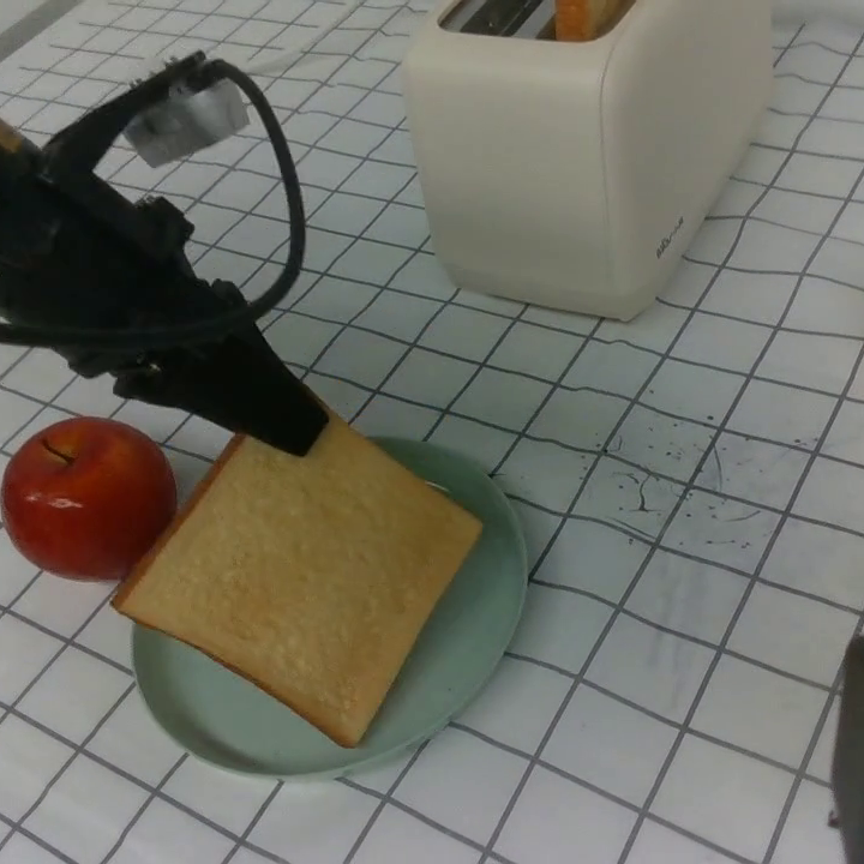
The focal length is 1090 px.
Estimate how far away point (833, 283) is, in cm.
60.4
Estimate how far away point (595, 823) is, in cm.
42.5
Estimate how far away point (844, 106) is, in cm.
71.7
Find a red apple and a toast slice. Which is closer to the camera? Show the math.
Red apple: at (87, 490), depth ≈ 51.6 cm
Toast slice: at (295, 574), depth ≈ 46.2 cm
Compare the depths: 46.2 < 51.6
Closer to the camera: toast slice
